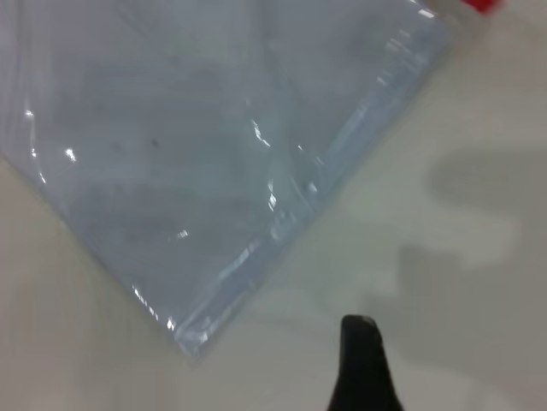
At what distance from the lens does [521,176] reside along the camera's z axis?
0.243 metres

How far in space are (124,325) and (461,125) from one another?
21.0cm

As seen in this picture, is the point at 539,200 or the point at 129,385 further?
the point at 129,385

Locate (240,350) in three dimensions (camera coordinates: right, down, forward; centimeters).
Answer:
(-1.5, 7.5, 27.9)

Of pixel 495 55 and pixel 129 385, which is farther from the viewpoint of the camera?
pixel 129 385

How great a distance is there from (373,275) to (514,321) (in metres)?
0.067

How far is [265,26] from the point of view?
0.899 ft

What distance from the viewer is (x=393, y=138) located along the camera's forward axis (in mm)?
258

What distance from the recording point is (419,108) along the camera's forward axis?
0.255 m

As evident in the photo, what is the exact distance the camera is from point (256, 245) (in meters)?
0.276

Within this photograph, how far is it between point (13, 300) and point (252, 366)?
155mm

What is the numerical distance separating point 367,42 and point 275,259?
119 millimetres

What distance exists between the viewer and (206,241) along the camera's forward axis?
0.284m

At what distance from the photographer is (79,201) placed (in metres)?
0.304

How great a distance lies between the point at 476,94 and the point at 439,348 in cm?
12.2

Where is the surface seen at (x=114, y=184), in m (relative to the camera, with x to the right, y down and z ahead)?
(-0.088, -0.014, 0.298)

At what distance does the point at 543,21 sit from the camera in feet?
0.794

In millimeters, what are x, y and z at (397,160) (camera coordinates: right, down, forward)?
(64, -24, 258)

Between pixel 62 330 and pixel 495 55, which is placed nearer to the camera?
pixel 495 55

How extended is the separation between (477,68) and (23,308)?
0.286 m

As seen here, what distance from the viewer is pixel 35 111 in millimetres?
311
